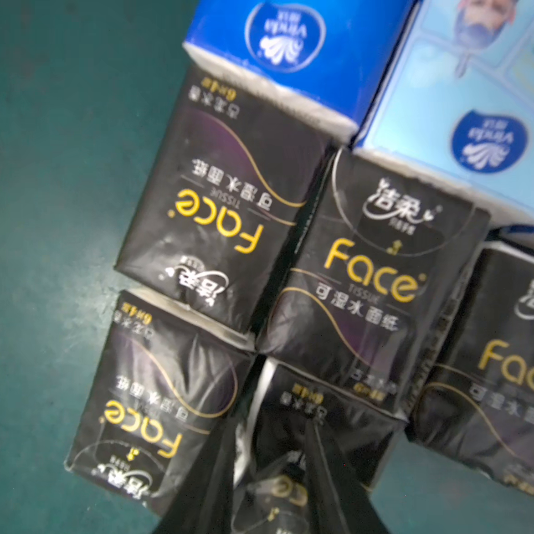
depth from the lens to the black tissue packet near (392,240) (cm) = 8.6
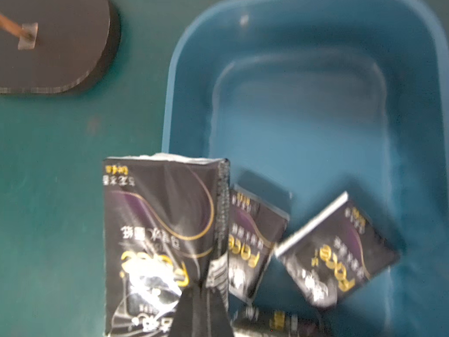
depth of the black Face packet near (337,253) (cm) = 19.1
